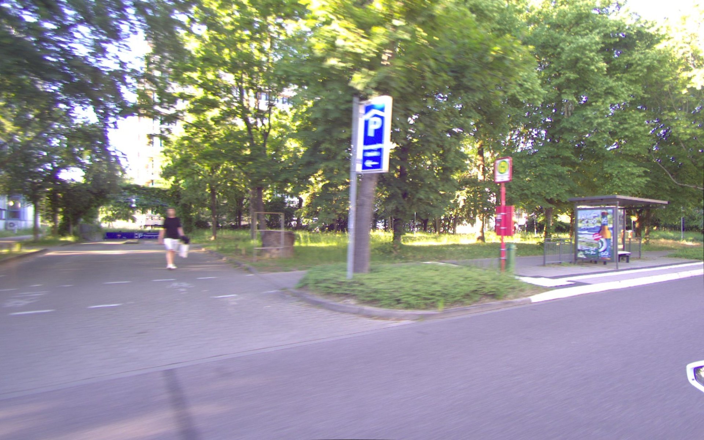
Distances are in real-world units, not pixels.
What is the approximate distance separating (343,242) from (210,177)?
36.0 feet

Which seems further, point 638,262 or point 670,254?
point 670,254

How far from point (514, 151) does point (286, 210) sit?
3232 centimetres

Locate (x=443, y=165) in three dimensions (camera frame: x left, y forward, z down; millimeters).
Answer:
(-3209, 13013, -1978)

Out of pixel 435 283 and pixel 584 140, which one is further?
pixel 584 140

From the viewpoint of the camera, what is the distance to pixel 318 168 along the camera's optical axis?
13.7 m

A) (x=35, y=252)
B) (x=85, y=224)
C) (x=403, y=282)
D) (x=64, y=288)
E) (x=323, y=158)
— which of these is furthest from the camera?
(x=85, y=224)

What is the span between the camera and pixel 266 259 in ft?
37.9

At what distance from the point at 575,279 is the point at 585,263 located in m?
4.32

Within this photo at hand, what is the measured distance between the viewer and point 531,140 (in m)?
19.4

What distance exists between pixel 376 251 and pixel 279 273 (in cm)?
575

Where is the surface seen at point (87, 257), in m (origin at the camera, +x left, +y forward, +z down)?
(9.35, 12.65, 1.16)

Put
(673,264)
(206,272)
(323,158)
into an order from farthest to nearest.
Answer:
(673,264) > (323,158) > (206,272)

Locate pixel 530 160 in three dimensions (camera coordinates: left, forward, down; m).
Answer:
(-9.01, 18.48, -3.05)

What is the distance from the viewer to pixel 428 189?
43.3ft

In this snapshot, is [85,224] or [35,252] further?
[85,224]

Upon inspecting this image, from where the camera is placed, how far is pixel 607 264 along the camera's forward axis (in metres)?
12.3

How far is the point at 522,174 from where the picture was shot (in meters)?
18.4

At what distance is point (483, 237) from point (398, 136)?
66.6 feet

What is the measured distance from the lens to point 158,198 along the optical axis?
4014 cm

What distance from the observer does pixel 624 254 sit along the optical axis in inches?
587

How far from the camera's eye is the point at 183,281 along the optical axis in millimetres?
8315

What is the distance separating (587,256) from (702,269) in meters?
3.45
